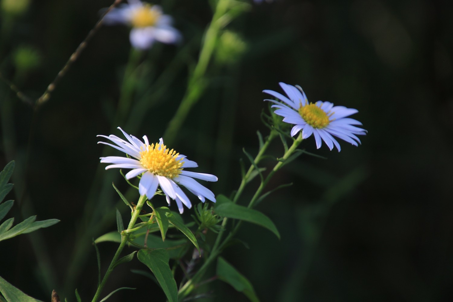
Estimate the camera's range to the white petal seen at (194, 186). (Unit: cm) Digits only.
14.1
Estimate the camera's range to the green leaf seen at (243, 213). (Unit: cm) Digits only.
14.0
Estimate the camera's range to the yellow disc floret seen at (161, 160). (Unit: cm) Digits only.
14.3
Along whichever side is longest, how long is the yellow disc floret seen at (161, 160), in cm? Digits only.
1.1
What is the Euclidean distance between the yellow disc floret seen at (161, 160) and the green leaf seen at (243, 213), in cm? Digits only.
2.3
